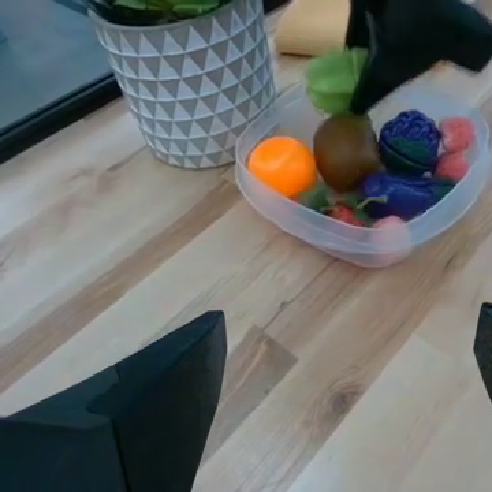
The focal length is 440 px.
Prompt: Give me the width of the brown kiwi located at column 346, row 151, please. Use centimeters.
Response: 4.7 centimeters.

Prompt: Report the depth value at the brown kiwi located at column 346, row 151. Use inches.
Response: 12.4 inches.

